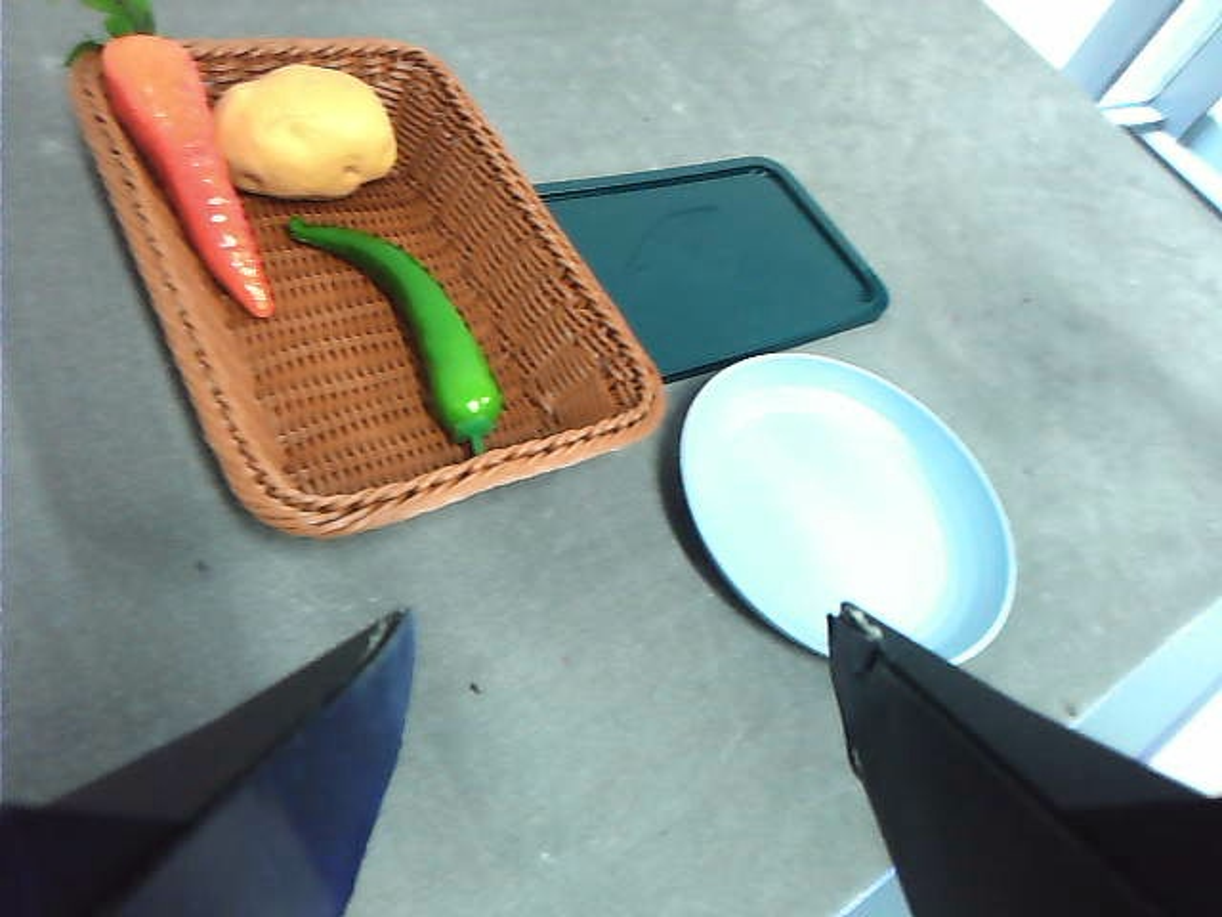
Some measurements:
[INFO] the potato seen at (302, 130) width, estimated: 0.085 m
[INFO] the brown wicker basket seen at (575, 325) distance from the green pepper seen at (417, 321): 0.077 m
